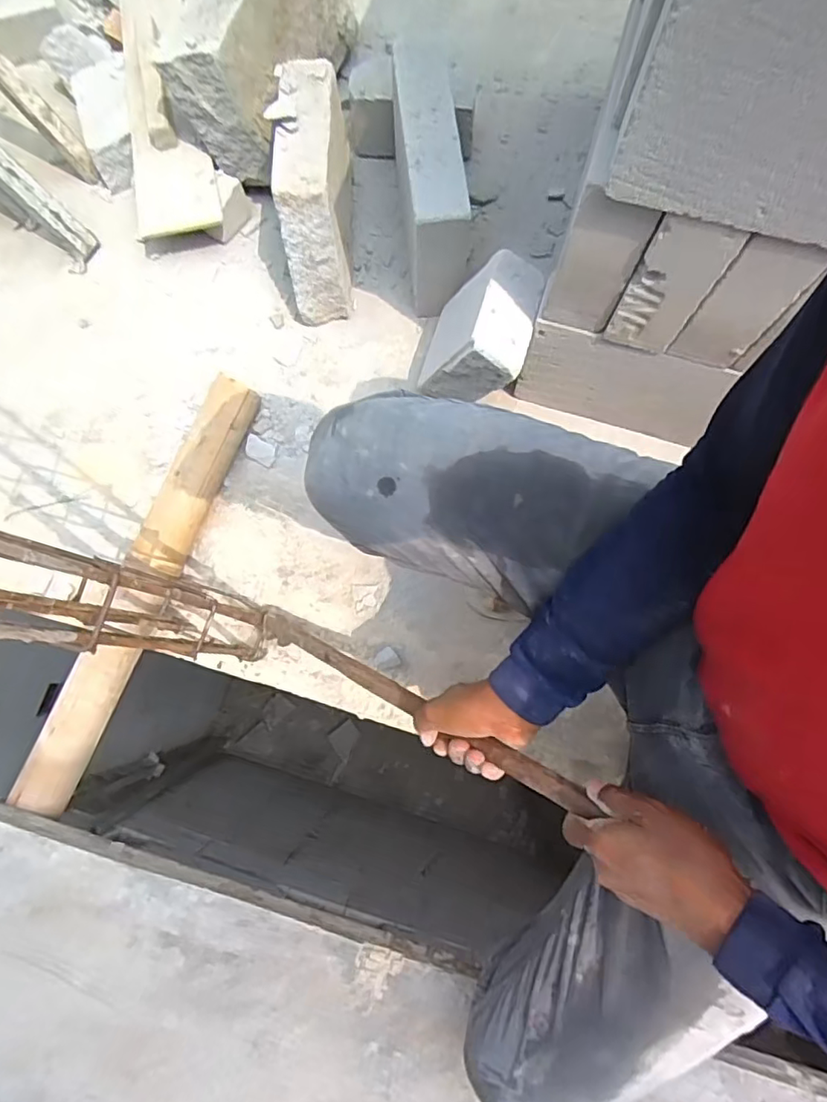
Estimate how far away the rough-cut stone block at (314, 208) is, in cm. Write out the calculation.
Edge pixels: (302, 60), (322, 325)
True size ≈ 39.8 cm
Size in the image = sqrt((322 - 302)^2 + (325 - 60)^2) = 266 px
Focal length ≈ 580 px
Distance = focal length * true size / size in the image = 580 * 39.8 / 266 = 86.8 cm
